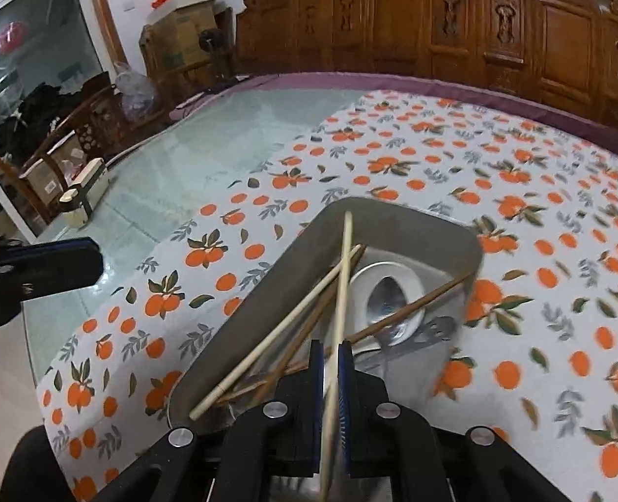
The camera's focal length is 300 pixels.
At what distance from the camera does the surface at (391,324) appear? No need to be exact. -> 0.19 meters
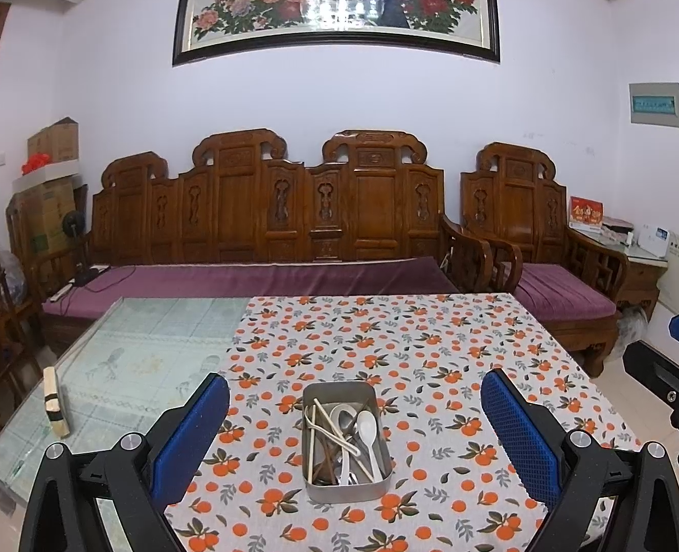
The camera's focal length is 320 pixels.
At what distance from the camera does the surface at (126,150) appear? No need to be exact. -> 1.49 meters
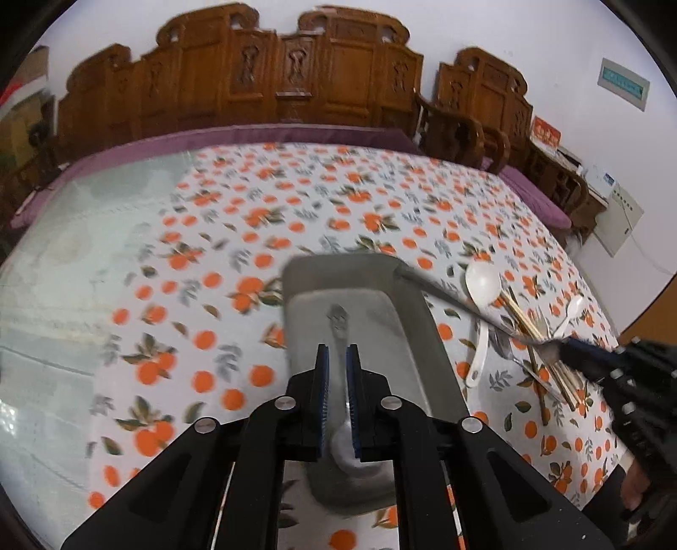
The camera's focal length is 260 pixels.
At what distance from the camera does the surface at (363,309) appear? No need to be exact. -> 0.27 meters
